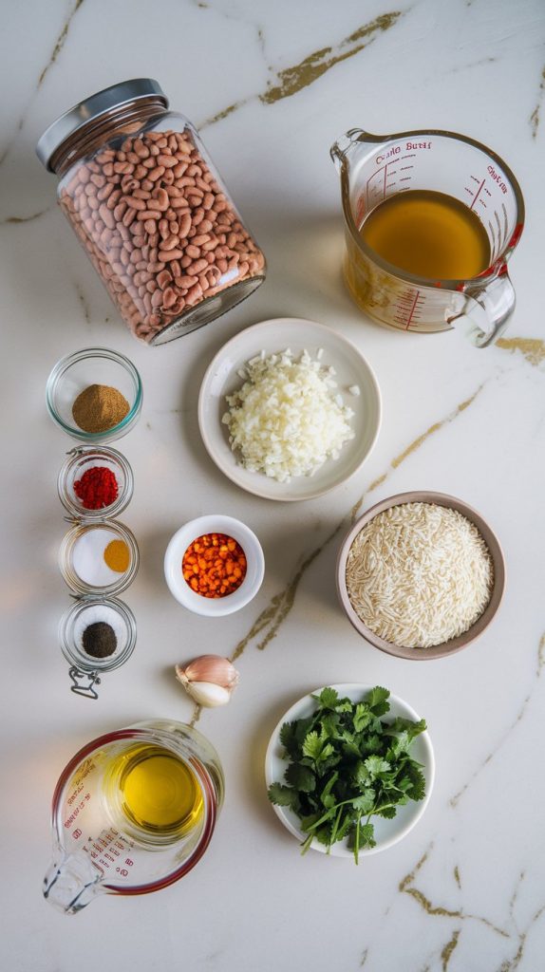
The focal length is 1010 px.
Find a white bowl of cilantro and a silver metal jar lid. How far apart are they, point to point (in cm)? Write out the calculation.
White bowl of cilantro: pixel (348, 769), depth: about 70.2 cm
Silver metal jar lid: pixel (94, 112), depth: about 63.2 cm
Difference in the image plane: about 46.3 cm
Depth difference = 70.2 - 63.2 = 7.0 cm
Total distance = sqrt(difference in the image plane^2 + depth difference^2) = sqrt(46.3^2 + 7.0^2) = 46.8 cm
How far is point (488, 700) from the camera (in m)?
0.76
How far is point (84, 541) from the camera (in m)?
0.74
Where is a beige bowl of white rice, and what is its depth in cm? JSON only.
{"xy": [421, 574], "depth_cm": 70.3}
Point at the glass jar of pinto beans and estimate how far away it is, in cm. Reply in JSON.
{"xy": [151, 210], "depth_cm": 65.3}
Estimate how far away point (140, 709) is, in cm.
74.7
